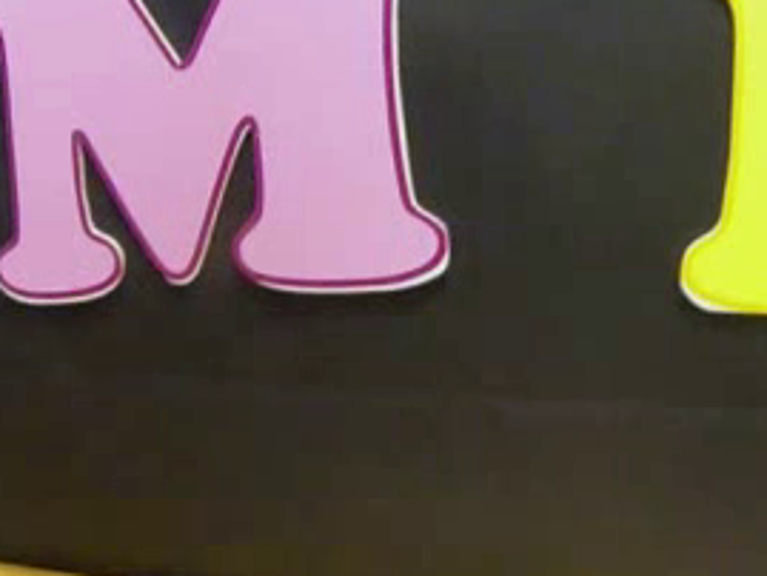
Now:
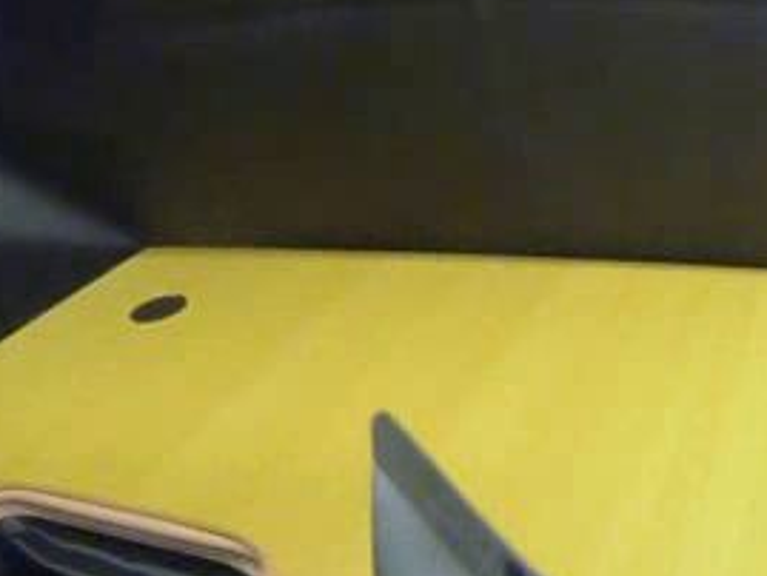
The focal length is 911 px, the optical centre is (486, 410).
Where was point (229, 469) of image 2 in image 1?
out of view
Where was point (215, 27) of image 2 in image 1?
out of view
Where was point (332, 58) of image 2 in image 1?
out of view
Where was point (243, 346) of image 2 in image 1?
out of view
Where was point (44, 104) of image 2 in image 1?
out of view
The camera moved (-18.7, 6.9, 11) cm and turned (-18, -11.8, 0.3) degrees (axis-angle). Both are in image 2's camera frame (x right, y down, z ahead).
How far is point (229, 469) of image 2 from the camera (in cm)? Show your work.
In image 1: out of view, so can't triangulate
Estimated depth: about 57.0 cm
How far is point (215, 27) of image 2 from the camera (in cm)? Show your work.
In image 1: out of view, so can't triangulate
Estimated depth: about 63.7 cm
